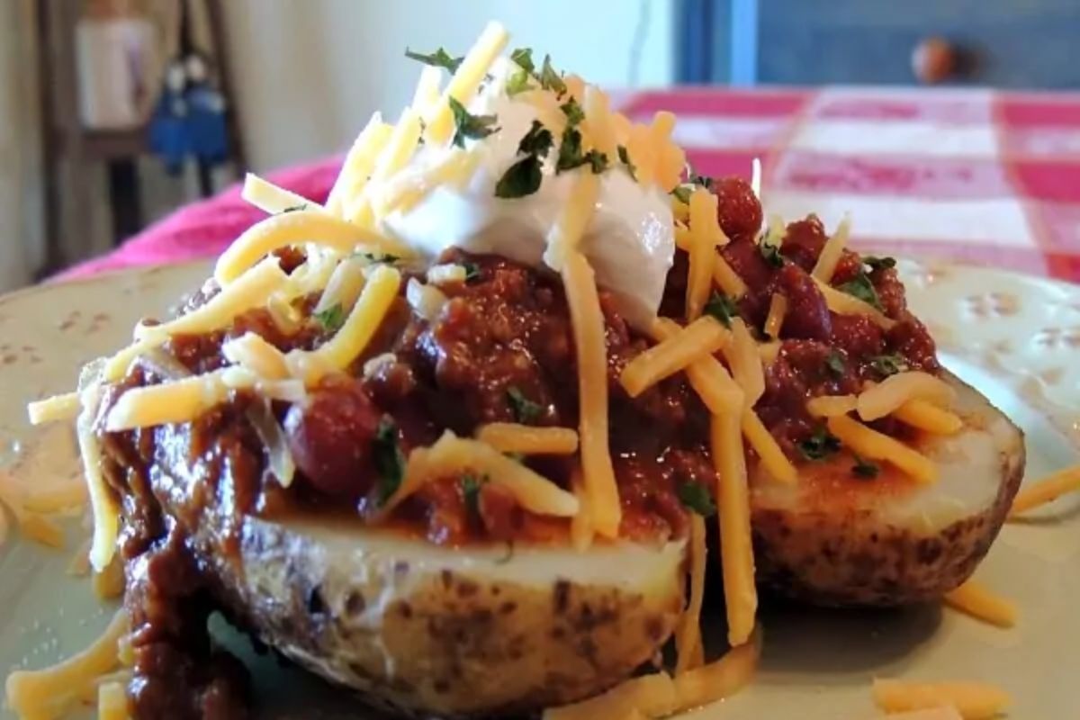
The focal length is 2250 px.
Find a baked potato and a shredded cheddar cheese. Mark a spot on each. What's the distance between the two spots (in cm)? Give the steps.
Baked potato: at (891, 518), depth ≈ 32.4 cm
Shredded cheddar cheese: at (592, 394), depth ≈ 31.5 cm
Gap across the image ≈ 4.7 cm
Depth gap = 32.4 - 31.5 = 0.9 cm
Total distance = sqrt(gap across the image^2 + depth gap^2) = sqrt(4.7^2 + 0.9^2) = 4.8 cm
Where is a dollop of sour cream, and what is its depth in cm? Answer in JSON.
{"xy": [529, 218], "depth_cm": 32.5}
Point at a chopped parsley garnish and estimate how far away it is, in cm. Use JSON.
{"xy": [387, 460], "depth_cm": 30.4}
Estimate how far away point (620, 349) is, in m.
0.32
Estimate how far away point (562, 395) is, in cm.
32.0
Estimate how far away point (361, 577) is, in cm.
29.7
